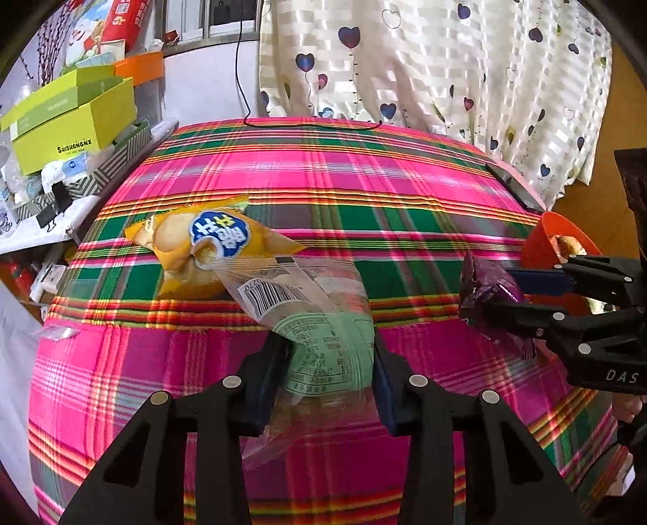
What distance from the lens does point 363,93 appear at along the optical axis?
0.518 metres

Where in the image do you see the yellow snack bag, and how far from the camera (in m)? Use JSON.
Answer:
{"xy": [201, 250], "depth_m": 0.134}

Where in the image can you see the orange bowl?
(542, 238)

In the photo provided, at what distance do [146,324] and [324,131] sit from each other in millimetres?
419

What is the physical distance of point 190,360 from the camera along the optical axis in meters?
0.133

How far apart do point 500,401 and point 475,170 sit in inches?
19.21

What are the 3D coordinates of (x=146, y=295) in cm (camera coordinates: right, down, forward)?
(-13.5, 1.8, 15.8)

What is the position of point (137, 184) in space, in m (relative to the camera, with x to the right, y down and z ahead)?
(-0.254, -0.119, 0.258)

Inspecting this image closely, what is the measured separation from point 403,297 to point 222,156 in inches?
11.99

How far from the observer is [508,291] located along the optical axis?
0.113 meters

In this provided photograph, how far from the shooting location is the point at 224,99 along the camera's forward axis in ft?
1.676

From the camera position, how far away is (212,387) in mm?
72

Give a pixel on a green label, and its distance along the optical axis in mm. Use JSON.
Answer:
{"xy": [319, 323], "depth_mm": 99}

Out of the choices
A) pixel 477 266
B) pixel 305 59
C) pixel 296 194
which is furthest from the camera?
pixel 305 59

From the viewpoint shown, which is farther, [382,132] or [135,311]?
[382,132]

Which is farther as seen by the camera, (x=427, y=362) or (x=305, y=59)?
(x=305, y=59)

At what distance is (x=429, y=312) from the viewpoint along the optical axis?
0.173 m

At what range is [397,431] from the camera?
0.210ft

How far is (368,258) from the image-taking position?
20.4 centimetres

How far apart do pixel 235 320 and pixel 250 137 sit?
0.337 m
